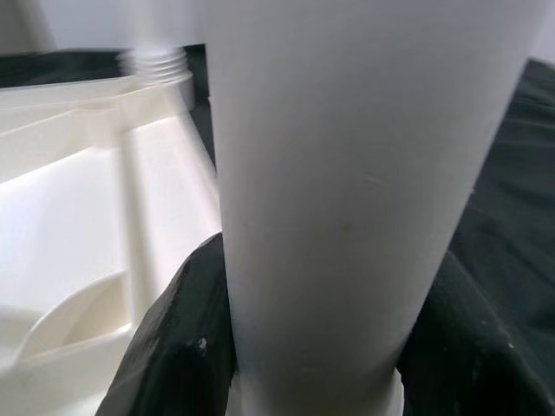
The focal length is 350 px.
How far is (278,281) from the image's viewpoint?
0.054 meters

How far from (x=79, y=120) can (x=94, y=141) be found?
0.023m

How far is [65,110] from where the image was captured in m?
0.281

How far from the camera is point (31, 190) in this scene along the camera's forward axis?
0.752ft

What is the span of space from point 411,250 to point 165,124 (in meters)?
0.285

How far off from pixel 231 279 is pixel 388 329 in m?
0.028

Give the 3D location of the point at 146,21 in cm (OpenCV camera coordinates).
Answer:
(-11.2, -15.4, 30.3)

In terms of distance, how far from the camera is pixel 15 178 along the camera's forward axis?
238 millimetres

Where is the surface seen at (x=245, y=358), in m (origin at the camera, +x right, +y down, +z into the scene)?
(-0.006, 0.030, 0.067)

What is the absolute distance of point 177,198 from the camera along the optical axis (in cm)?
21.3

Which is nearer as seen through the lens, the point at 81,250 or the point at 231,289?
the point at 231,289

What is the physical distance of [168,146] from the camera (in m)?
0.269

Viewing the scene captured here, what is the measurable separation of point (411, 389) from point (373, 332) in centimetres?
1.9

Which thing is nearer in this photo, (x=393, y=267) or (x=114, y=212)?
(x=393, y=267)

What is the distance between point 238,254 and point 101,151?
9.94 inches

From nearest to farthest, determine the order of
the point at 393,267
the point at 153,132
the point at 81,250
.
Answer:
1. the point at 393,267
2. the point at 81,250
3. the point at 153,132

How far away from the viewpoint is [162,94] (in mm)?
307

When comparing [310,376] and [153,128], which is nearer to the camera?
[310,376]

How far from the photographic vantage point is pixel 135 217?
20.1cm

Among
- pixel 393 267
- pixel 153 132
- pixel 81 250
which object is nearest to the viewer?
pixel 393 267

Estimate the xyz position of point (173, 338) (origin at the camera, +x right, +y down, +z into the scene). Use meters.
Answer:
(-0.016, 0.022, 0.056)

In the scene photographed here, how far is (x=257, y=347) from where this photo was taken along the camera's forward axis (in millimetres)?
63

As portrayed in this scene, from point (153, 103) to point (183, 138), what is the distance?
5.1 cm
